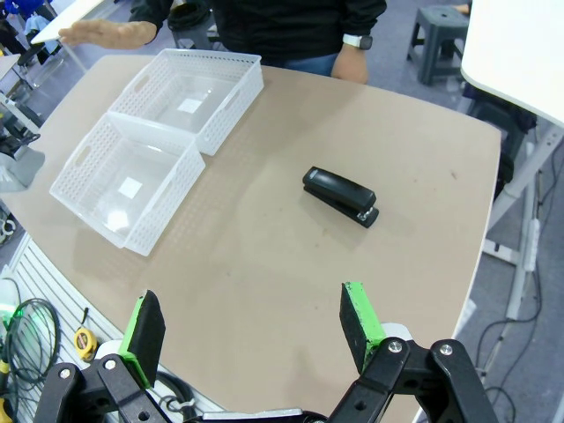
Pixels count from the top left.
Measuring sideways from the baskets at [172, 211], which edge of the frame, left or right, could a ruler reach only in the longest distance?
right
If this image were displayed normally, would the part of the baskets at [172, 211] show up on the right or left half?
left
